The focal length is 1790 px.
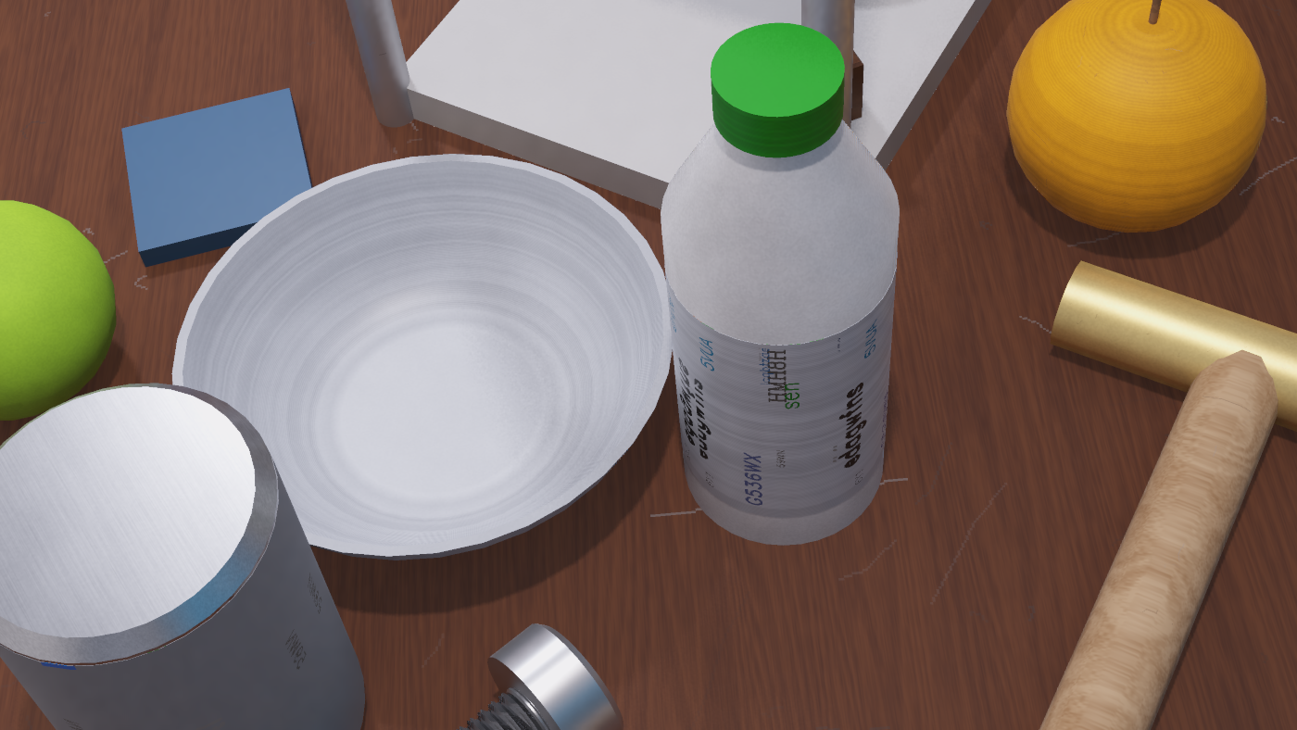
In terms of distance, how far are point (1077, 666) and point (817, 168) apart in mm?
149

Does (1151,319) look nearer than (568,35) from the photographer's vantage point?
Yes

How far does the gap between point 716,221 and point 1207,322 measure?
17.4 centimetres

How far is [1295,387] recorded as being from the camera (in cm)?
50.2

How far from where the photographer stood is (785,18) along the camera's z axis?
2.027ft

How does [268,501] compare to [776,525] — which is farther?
[776,525]

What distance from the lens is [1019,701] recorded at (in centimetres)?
47.6

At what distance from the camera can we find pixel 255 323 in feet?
1.779

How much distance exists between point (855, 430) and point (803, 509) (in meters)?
0.032

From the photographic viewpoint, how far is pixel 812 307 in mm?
424

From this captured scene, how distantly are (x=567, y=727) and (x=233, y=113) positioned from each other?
0.907 ft

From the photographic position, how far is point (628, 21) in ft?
2.042

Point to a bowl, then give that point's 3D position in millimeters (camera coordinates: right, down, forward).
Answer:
(434,349), at (-66, -5, 555)

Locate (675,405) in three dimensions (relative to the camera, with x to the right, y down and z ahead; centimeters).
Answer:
(0.8, 1.2, 54.1)

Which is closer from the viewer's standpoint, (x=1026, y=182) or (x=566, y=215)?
(x=566, y=215)

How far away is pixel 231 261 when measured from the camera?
536mm

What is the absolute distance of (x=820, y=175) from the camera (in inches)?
16.14

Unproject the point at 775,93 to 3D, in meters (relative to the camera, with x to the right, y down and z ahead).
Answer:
(0.028, -0.060, 0.396)
